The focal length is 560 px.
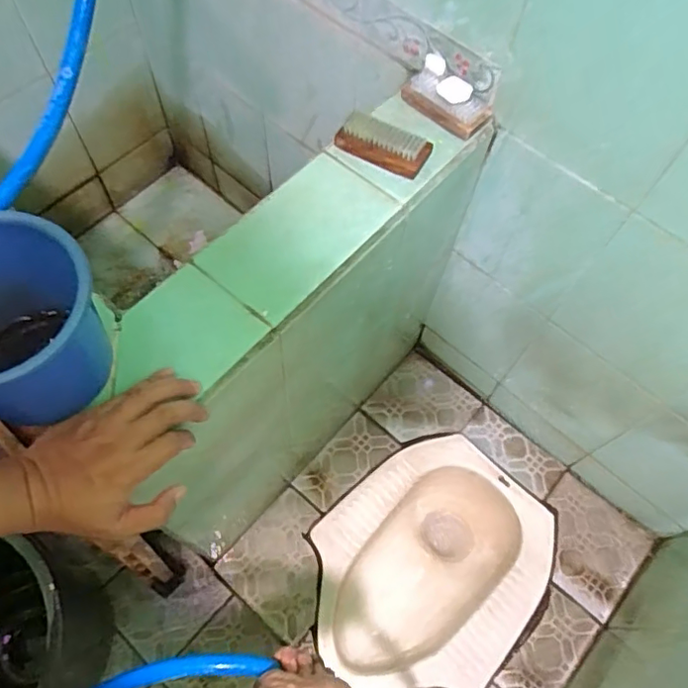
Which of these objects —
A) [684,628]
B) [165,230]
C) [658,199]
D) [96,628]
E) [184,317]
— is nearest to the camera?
[184,317]

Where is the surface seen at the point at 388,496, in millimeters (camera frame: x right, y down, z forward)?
(86, 295, 1082)

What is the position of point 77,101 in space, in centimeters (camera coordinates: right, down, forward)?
(-59.6, -54.2, 127.6)

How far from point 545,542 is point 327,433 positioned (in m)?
0.462

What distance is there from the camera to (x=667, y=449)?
879 mm

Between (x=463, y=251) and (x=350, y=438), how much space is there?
44.4 centimetres

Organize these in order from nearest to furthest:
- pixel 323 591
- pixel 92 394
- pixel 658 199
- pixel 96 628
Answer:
pixel 92 394
pixel 658 199
pixel 323 591
pixel 96 628

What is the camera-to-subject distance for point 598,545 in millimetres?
1066

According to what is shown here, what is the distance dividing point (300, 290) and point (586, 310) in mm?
466

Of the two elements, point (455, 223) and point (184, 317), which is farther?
point (455, 223)

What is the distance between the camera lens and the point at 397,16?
2.243 ft

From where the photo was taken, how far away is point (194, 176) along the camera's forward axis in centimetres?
147.8

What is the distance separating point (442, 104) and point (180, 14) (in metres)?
0.678

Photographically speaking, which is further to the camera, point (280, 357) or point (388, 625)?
point (388, 625)

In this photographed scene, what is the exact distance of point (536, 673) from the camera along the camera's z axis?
962 millimetres

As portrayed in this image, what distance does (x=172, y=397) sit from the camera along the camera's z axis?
478mm

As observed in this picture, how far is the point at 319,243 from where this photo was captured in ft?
1.935

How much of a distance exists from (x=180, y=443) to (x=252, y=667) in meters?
0.233

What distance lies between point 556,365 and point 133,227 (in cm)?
104.4

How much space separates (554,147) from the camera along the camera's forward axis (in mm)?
649

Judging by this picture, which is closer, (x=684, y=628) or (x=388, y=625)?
(x=684, y=628)

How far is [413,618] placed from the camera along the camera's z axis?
104.3cm

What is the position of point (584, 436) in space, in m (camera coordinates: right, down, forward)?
(0.438, 0.168, 1.023)
